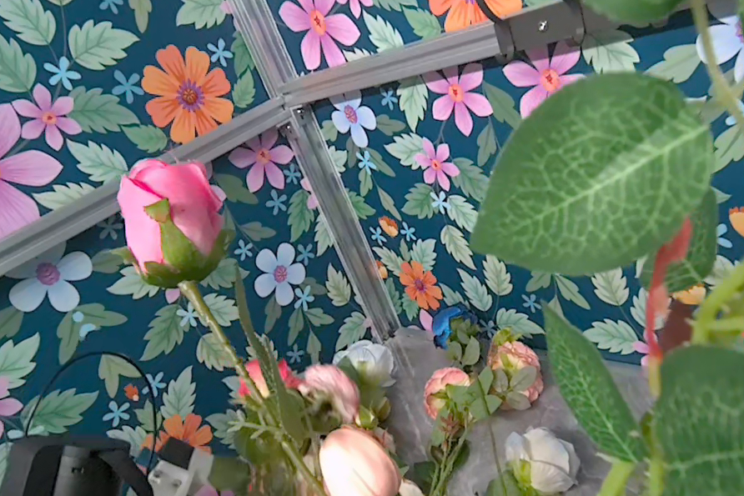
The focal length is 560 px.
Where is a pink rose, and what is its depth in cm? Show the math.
Location: (171, 205)
Opposite edges: (161, 161), (186, 279)
Size in the image = sqrt((186 - 161)^2 + (279 - 161)^2) = 121 px
Physical size ≈ 5.6 cm
Depth = focal length * physical size / size in the image = 560 * 5.6 / 121 = 25.9 cm
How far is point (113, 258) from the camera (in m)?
0.688
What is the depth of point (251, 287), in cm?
82.9
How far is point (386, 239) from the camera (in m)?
0.887
